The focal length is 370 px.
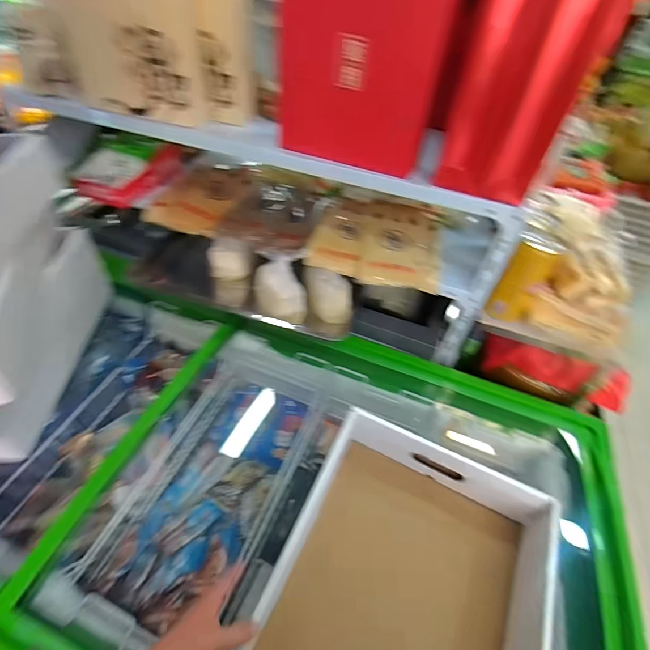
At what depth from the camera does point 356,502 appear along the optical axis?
0.716m

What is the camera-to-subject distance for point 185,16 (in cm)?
73.7

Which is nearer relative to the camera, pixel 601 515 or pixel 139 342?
pixel 601 515

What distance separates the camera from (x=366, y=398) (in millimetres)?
954

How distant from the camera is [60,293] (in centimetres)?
72.0

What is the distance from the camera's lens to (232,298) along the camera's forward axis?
0.998 meters

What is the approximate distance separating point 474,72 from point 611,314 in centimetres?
55.3

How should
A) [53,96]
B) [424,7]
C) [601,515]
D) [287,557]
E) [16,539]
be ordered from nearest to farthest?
1. [287,557]
2. [424,7]
3. [601,515]
4. [16,539]
5. [53,96]

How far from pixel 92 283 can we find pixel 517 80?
913 mm

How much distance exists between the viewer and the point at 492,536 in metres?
0.603

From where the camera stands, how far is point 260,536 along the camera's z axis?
772mm

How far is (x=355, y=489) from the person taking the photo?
720 millimetres

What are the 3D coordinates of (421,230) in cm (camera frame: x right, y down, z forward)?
(23.4, -23.0, 91.5)

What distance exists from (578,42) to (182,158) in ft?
3.209

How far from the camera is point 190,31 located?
2.476 feet

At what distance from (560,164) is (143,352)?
1.352 meters

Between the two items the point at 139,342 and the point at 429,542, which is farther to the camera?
the point at 139,342

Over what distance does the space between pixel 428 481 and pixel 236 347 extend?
0.558 metres

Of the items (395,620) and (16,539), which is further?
(16,539)

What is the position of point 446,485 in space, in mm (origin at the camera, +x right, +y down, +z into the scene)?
(215, 288, 656)

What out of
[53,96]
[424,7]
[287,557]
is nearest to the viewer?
[287,557]

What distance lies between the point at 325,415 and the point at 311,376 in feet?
0.367

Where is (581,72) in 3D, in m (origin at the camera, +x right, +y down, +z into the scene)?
(0.367, -0.362, 0.549)
